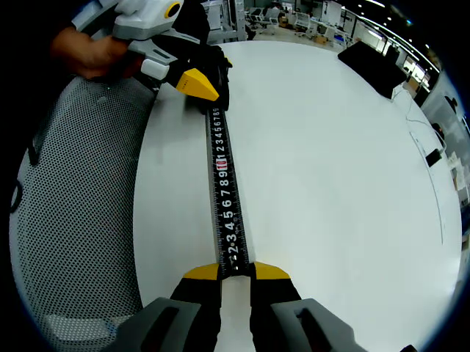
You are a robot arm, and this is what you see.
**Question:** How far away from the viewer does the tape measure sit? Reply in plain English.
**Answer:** Relative to the camera, the tape measure sits at a depth of 106 mm.

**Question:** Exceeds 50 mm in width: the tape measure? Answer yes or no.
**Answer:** No

